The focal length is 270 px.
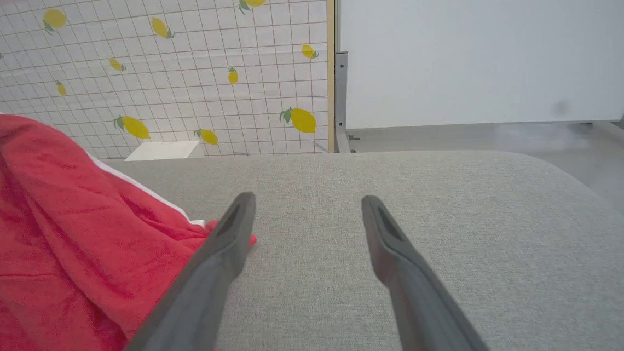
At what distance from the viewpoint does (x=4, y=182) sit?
0.605ft

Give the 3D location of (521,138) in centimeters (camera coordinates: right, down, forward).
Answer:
(86.3, -15.1, 114.2)

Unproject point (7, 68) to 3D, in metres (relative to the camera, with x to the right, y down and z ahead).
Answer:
(-0.998, -0.354, 0.795)

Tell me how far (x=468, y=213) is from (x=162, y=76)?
892mm

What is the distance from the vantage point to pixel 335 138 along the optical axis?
3.189ft

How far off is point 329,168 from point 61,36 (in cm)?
94.9

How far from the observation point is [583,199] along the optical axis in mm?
317

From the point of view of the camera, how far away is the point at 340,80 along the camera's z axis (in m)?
0.969

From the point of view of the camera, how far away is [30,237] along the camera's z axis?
0.596ft

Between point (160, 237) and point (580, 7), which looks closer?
point (160, 237)

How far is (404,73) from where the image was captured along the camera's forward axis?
97.8cm

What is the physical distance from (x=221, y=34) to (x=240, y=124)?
0.278 m

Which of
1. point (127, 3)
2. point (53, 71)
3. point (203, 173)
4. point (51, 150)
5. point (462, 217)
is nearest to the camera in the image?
point (51, 150)

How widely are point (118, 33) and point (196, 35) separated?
0.234 metres

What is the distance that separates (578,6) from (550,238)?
3.374ft

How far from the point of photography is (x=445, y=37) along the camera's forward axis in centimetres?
90.6

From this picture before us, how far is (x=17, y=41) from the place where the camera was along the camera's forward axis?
0.748 m

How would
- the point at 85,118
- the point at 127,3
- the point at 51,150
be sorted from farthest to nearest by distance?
the point at 85,118 → the point at 127,3 → the point at 51,150

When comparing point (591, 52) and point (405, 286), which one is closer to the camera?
point (405, 286)

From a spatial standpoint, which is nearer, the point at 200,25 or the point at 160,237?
the point at 160,237

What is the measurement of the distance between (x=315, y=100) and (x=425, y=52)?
42.3cm

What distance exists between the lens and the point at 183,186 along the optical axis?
1.158 feet

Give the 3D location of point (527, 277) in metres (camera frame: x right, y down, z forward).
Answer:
(0.180, 0.085, 0.229)
